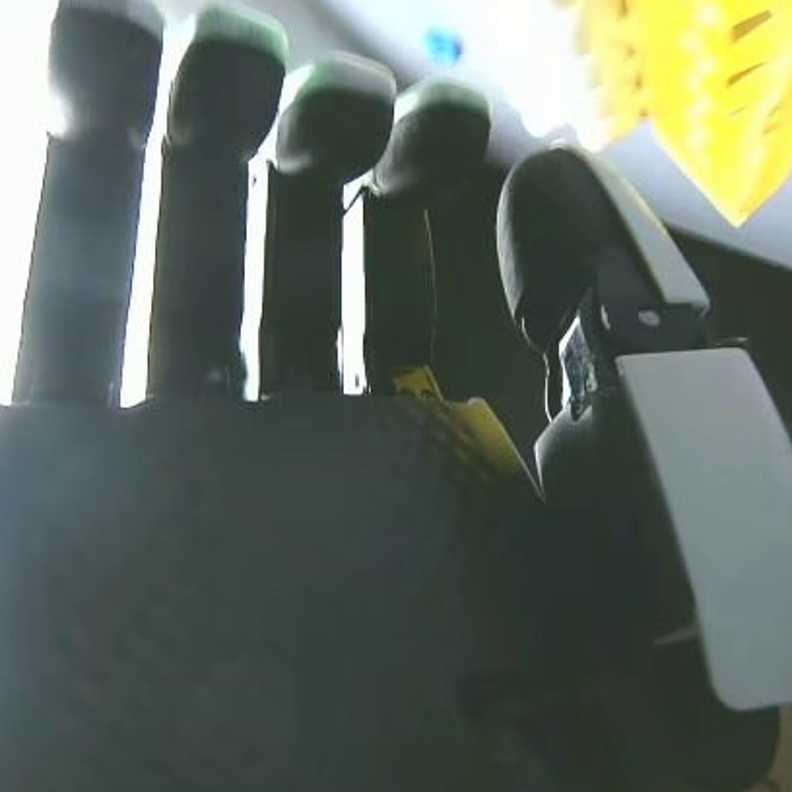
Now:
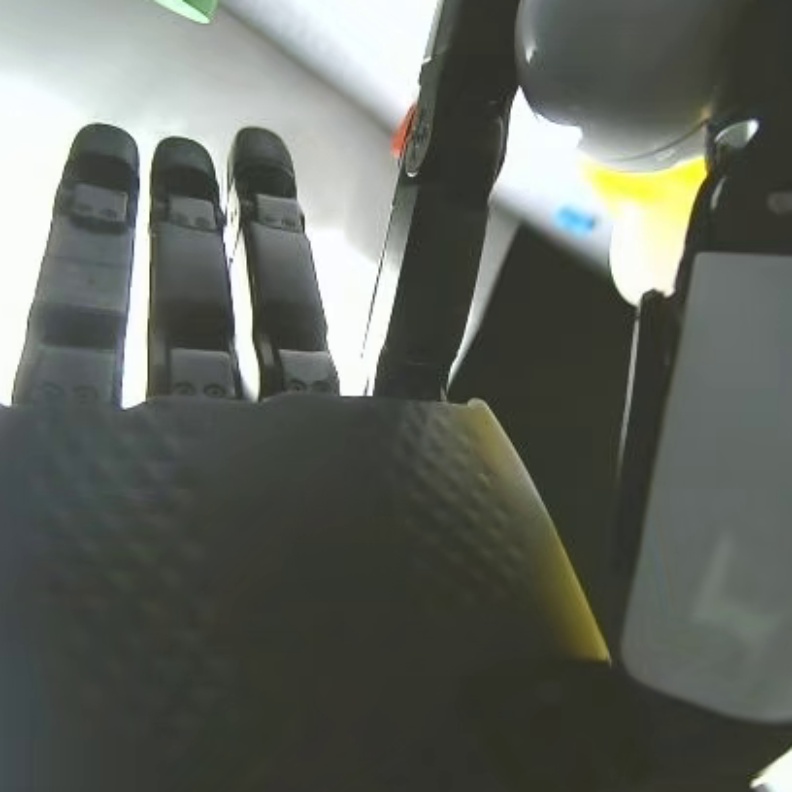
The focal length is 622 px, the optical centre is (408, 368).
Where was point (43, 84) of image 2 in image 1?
out of view
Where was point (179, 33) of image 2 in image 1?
out of view
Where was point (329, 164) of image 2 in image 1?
out of view
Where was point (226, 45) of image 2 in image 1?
out of view
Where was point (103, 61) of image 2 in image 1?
out of view
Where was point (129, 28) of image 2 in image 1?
out of view
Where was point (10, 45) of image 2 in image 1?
out of view
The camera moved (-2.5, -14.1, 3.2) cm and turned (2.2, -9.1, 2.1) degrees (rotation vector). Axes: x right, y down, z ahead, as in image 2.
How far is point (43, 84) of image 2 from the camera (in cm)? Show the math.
In image 1: out of view, so can't triangulate
Depth ≈ 31.9 cm
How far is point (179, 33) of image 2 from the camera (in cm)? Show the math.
In image 1: out of view, so can't triangulate
Depth ≈ 35.8 cm
